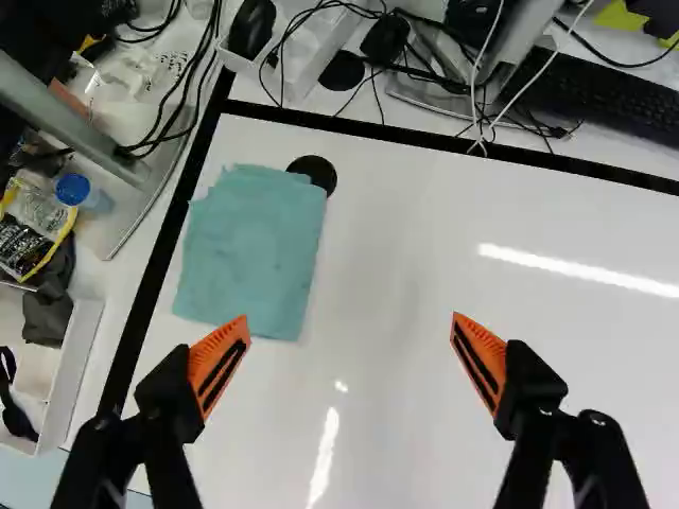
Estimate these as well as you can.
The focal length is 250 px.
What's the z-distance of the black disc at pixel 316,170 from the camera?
about 0.419 m
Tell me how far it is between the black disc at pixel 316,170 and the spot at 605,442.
about 0.424 m
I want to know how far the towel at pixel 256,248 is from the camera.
about 0.379 m
